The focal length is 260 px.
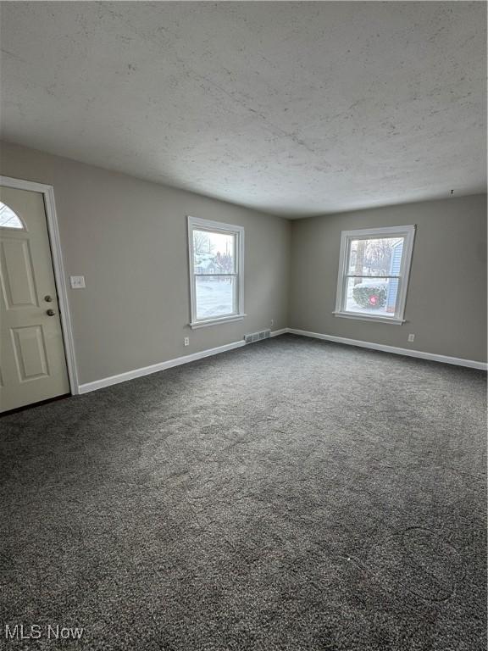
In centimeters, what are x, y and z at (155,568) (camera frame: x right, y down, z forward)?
(-42, 115, 124)

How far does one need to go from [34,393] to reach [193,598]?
254cm

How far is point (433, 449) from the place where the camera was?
211 centimetres

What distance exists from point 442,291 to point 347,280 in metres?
1.47

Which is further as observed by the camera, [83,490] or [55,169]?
[55,169]

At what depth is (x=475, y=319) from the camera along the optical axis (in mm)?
3766

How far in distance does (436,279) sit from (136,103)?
4.36m

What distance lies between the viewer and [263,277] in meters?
5.14

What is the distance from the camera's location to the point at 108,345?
316cm

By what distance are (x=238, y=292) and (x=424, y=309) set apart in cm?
304

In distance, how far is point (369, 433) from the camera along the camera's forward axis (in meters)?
2.31

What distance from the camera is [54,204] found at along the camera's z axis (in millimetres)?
2574

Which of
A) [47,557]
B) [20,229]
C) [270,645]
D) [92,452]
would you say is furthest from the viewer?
[20,229]

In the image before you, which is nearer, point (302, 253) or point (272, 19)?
point (272, 19)

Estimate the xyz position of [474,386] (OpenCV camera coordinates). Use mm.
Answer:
(2867, 755, 3264)

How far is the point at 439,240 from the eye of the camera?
391 cm

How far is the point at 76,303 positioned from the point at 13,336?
2.05 ft

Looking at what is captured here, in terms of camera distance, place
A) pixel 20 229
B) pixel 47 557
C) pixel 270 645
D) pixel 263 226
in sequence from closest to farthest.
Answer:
pixel 270 645 → pixel 47 557 → pixel 20 229 → pixel 263 226

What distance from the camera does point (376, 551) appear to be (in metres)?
1.33

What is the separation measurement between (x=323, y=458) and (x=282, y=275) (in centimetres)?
410

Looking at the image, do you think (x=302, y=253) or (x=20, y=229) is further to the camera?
(x=302, y=253)

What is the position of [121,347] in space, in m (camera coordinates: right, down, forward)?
(-1.53, 0.28, 3.28)

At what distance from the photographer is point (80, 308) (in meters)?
2.88
